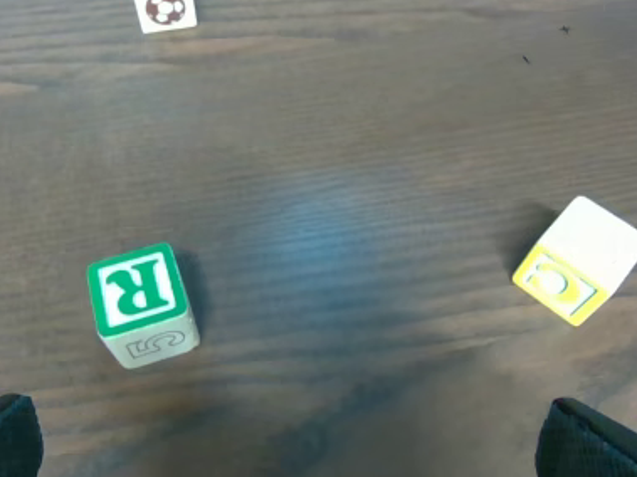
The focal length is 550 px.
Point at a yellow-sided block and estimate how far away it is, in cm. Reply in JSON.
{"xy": [567, 291], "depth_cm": 19.8}
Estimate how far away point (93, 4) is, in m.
0.321
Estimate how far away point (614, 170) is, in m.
0.249
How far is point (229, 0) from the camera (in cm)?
32.1
